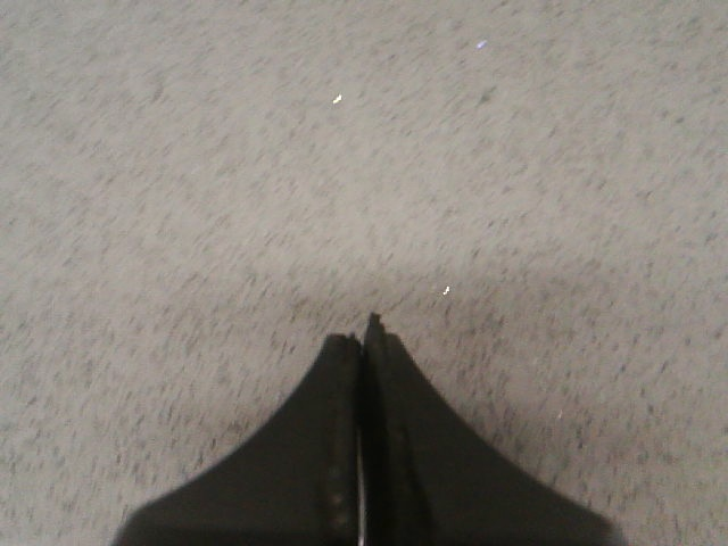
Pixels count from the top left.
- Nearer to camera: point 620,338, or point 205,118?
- point 620,338
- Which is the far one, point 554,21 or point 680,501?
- point 554,21
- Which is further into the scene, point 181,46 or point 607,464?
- point 181,46
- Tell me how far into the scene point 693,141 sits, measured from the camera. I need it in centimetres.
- 28.1 centimeters
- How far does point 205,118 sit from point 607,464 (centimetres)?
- 25.9 centimeters
